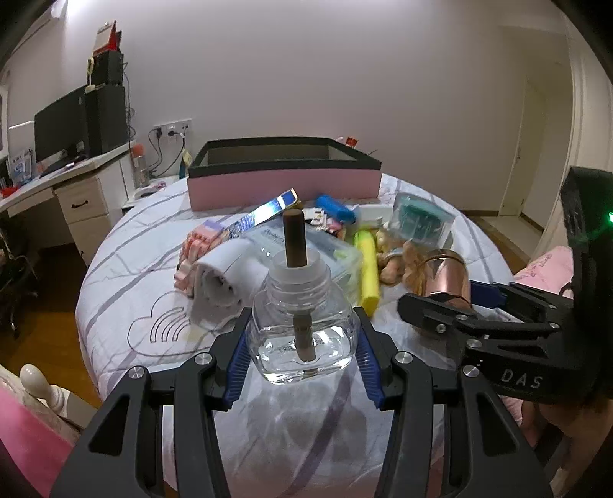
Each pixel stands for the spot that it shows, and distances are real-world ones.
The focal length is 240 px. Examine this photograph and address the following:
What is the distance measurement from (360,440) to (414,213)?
155 millimetres

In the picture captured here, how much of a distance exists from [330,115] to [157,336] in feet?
4.99

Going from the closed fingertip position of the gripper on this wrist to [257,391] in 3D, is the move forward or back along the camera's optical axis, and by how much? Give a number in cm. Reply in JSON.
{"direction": "back", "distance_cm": 2.1}

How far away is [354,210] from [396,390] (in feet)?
0.65

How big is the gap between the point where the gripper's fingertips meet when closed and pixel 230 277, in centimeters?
4.4

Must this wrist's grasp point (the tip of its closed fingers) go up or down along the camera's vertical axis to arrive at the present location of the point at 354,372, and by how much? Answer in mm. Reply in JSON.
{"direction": "down", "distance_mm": 35}

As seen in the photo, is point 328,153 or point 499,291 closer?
point 499,291

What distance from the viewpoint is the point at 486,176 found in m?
1.92

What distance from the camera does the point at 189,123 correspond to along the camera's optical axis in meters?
1.12

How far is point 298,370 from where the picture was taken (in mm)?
88

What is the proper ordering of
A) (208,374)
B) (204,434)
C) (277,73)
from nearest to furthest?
(204,434)
(208,374)
(277,73)

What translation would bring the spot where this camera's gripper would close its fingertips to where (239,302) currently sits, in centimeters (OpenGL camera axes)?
(-3.8, 0.4, -1.1)

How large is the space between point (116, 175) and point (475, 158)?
2.87m

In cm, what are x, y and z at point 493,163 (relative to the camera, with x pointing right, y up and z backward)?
(217.5, 99.7, -184.9)

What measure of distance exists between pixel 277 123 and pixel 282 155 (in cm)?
96.5

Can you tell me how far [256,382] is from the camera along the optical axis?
11.4cm

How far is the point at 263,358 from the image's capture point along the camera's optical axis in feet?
0.28

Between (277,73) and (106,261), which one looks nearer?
(106,261)

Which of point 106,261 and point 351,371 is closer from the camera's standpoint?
point 351,371

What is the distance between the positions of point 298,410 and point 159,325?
0.11 meters

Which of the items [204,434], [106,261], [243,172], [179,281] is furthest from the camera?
[243,172]

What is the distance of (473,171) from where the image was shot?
1.84 m

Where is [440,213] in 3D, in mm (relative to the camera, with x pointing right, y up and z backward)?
(110, 30, -160)

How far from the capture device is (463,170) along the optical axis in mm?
1804

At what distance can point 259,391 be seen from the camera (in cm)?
11.0

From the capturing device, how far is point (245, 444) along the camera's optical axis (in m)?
0.09

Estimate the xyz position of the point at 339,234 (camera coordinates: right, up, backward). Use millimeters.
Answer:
(39, 18, -234)
